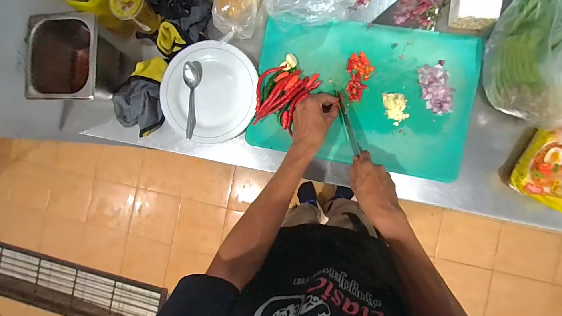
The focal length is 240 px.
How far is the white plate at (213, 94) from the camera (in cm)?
52.7
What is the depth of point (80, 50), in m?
0.466
